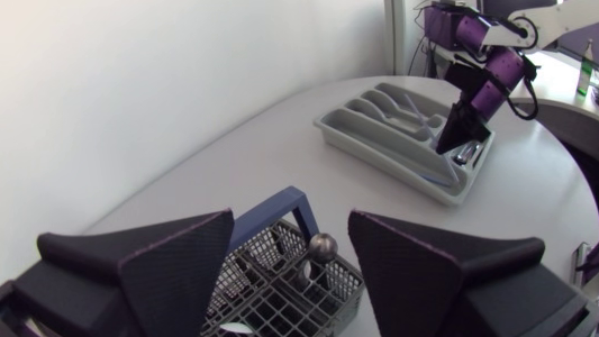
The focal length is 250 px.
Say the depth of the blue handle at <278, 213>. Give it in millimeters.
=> I'd say 185 millimeters.
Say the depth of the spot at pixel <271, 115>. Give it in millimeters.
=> I'd say 739 millimeters.
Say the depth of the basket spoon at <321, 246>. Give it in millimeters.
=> I'd say 234 millimeters.
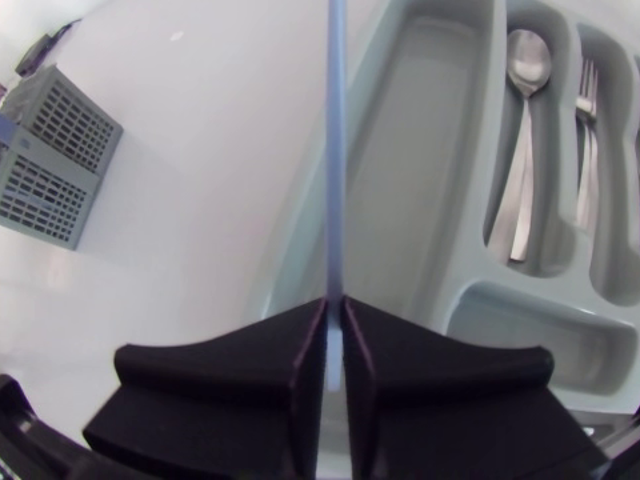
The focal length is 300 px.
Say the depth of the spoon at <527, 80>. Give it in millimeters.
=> I'd say 167 millimeters.
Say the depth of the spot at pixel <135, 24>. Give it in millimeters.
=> I'd say 350 millimeters.
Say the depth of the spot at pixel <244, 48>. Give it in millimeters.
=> I'd say 252 millimeters.
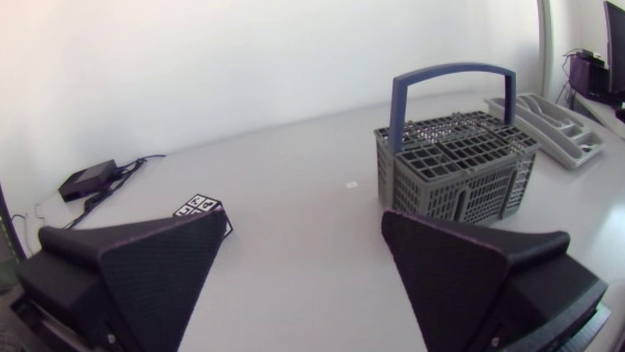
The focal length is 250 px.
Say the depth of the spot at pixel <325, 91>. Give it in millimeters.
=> I'd say 745 millimeters.
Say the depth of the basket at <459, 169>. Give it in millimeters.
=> I'd say 237 millimeters.
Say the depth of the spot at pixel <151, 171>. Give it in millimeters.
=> I'd say 629 millimeters.
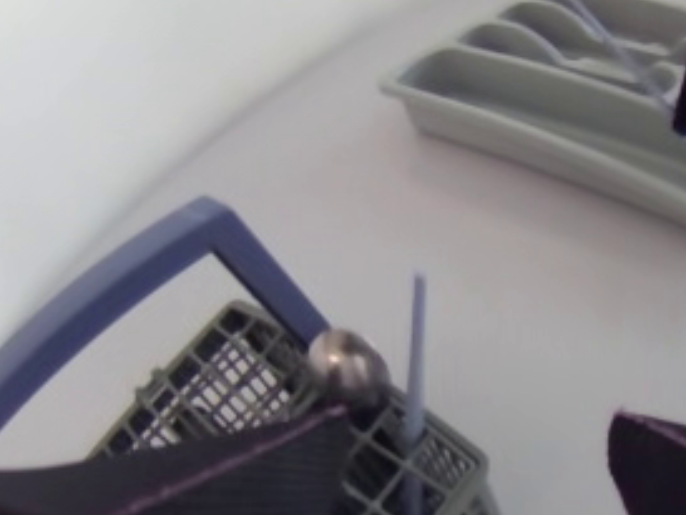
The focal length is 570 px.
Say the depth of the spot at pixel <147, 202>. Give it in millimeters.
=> I'd say 633 millimeters.
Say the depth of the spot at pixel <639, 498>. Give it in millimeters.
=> I'd say 80 millimeters.
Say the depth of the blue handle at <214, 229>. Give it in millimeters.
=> I'd say 153 millimeters.
